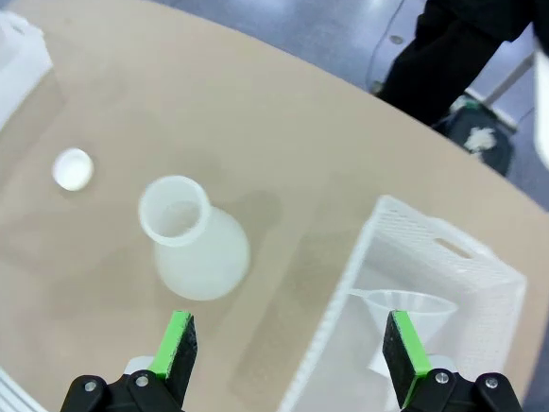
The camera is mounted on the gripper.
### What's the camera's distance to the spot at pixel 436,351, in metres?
I'd say 0.360 m.

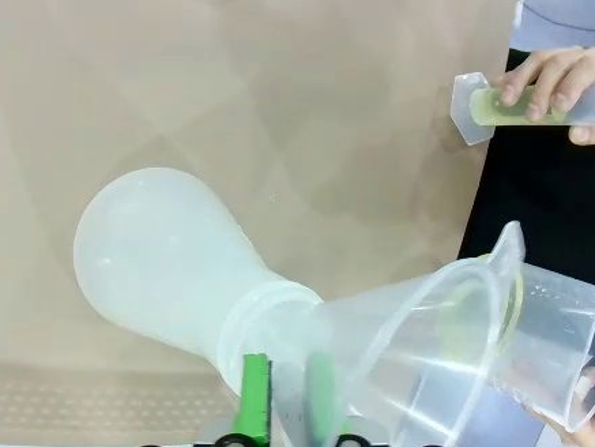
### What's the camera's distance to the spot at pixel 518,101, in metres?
I'd say 0.377 m.

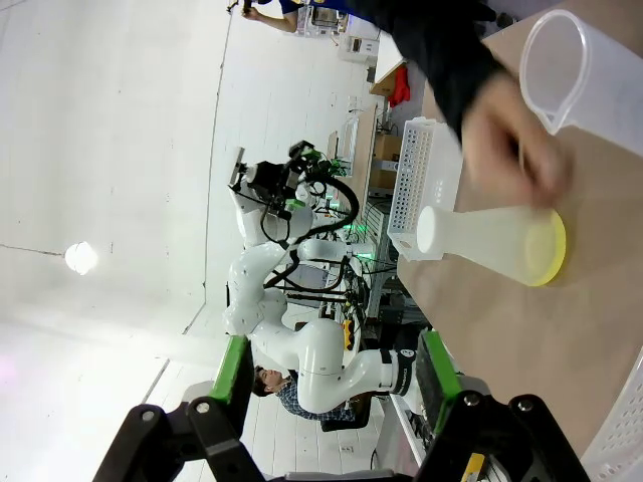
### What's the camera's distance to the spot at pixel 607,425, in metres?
I'd say 0.185 m.

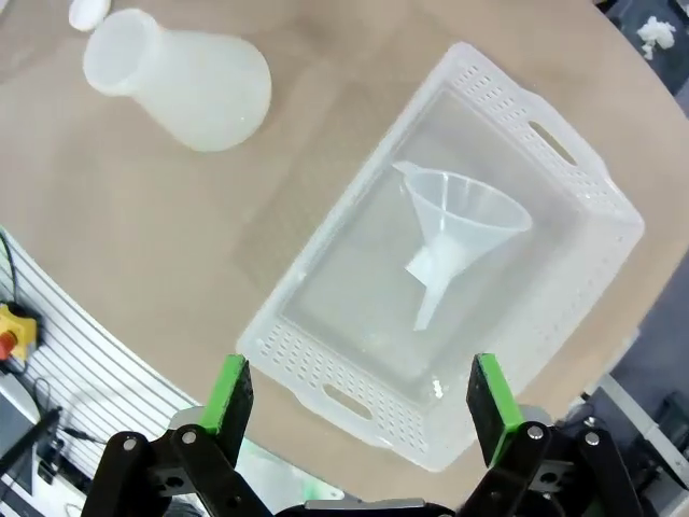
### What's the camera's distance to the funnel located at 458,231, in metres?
I'd say 0.337 m.

